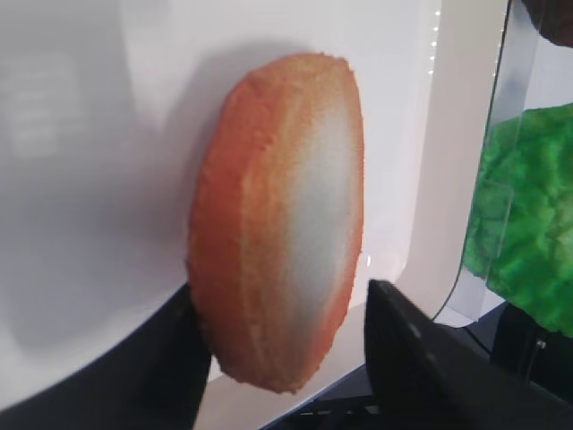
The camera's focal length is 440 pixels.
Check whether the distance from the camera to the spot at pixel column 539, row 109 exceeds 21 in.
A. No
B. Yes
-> A
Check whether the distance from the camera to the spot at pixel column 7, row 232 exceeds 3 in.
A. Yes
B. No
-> A
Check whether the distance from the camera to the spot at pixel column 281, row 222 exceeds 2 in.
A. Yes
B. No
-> A
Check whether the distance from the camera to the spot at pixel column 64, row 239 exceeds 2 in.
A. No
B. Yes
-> B
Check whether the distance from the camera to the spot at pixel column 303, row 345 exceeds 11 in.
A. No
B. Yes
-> A
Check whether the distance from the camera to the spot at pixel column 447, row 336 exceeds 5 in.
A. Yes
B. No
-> B
